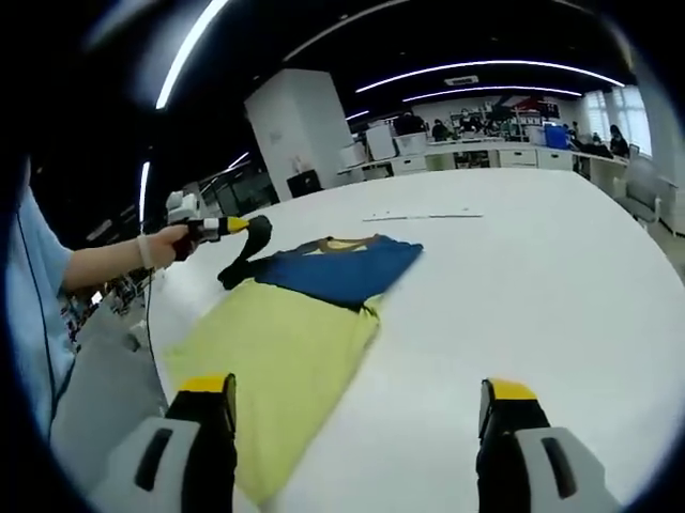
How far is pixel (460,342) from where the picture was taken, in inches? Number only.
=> 6.9
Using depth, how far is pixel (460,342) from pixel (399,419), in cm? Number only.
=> 8.3
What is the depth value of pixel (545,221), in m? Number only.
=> 0.290
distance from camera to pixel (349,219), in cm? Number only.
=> 60.3
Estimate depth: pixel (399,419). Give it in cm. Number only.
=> 14.0
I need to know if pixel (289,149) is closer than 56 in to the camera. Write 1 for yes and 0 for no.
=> 0
